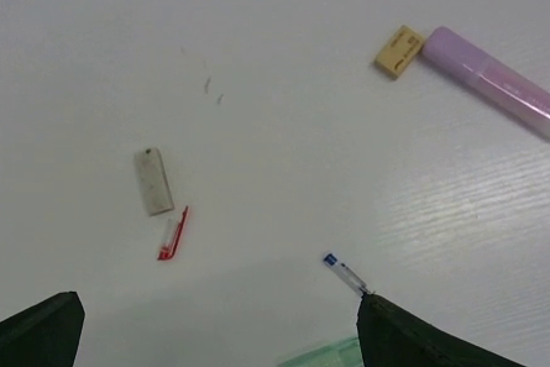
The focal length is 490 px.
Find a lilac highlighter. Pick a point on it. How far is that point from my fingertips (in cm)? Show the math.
Where the fingertips would meet: pixel (215, 303), depth ≈ 14.9 cm
Lilac highlighter: pixel (448, 50), depth ≈ 35.3 cm
Forward = object depth - fingertip depth = 35.3 - 14.9 = 20.4 cm
Right of the fingertips ≈ 16.2 cm
Down from the fingertips ≈ -16.0 cm
Distance = √(forward² + right² + down²) = √(20.4² + 16.2² + (-16.0)²) = 30.6 cm
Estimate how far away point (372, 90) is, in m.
0.373
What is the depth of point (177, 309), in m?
0.407
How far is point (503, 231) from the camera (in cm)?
35.0
